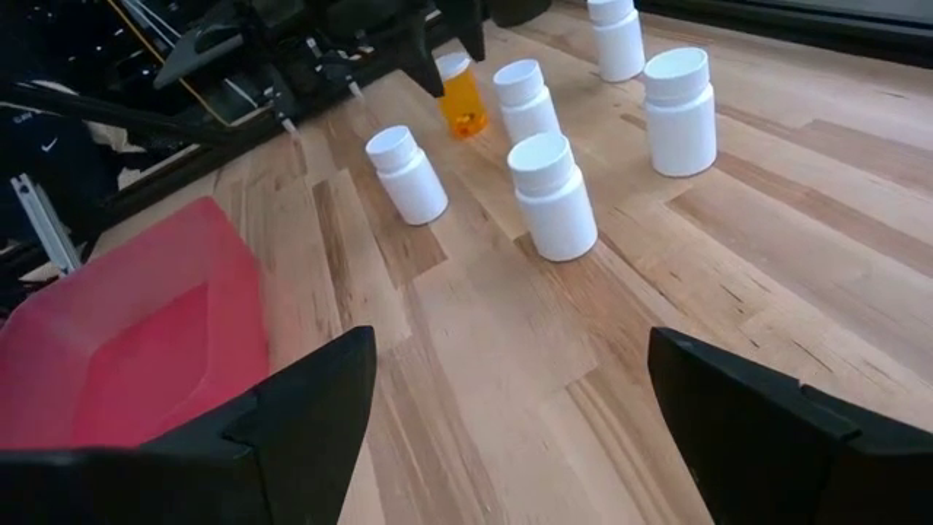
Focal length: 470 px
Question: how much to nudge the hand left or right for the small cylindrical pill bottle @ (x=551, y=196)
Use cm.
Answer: 3.2 to the right

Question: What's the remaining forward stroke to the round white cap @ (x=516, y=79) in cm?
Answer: 27.0

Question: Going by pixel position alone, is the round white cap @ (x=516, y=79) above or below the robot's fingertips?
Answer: Above

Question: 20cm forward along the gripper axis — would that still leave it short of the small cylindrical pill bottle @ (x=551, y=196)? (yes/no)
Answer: No

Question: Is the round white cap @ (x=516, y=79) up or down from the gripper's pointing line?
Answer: up

